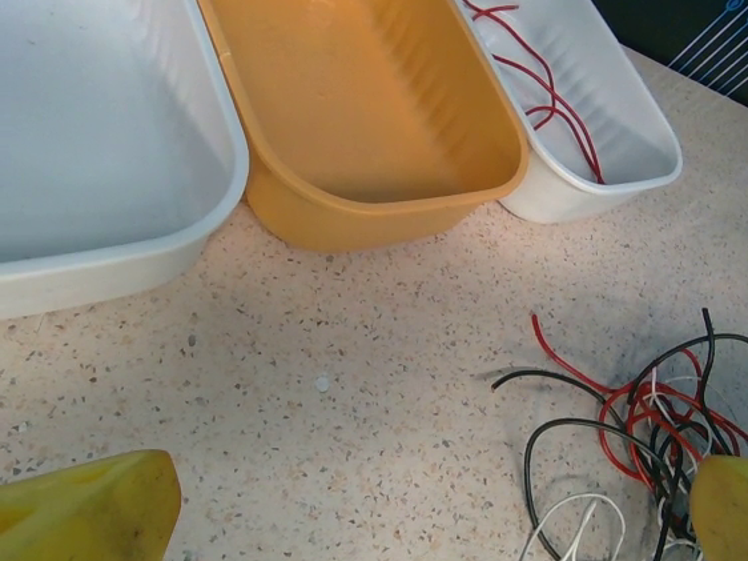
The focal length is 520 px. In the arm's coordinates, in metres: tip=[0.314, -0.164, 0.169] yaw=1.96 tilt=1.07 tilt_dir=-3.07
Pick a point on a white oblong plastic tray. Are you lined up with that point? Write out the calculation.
White oblong plastic tray: pixel (125, 152)
Spot straight below the gripper: (250, 538)
Error right in the image ≈ -0.092 m
Error up in the image ≈ 0.169 m
Image right, in the arm's axes = (cos(yaw), sin(yaw)) = (cos(1.96), sin(1.96)) = (-0.379, 0.925)
Image up, in the arm's axes = (-sin(yaw), cos(yaw)) = (-0.925, -0.379)
Move = error right * image right + error up * image up = -0.092 * (-0.379, 0.925) + 0.169 * (-0.925, -0.379) = (-0.121, -0.149) m
Target = tip + move = (0.314, -0.164) + (-0.121, -0.149) = (0.193, -0.313) m
Distance to move = sqrt((-0.121)^2 + (-0.149)^2) = 0.192 m
Lined up (within 0.02 m)? 0.192 >= 0.02, so no
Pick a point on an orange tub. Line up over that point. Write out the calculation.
Orange tub: pixel (382, 125)
Spot straight below the gripper: (250, 538)
Error right in the image ≈ 0.041 m
Error up in the image ≈ 0.251 m
Image right, in the arm's axes = (cos(yaw), sin(yaw)) = (cos(1.96), sin(1.96)) = (-0.379, 0.925)
Image up, in the arm's axes = (-sin(yaw), cos(yaw)) = (-0.925, -0.379)
Move = error right * image right + error up * image up = 0.041 * (-0.379, 0.925) + 0.251 * (-0.925, -0.379) = (-0.248, -0.057) m
Target = tip + move = (0.314, -0.164) + (-0.248, -0.057) = (0.066, -0.221) m
Distance to move = sqrt((-0.248)^2 + (-0.057)^2) = 0.254 m
Lined up to begin with (within 0.02 m)? 0.254 >= 0.02, so no
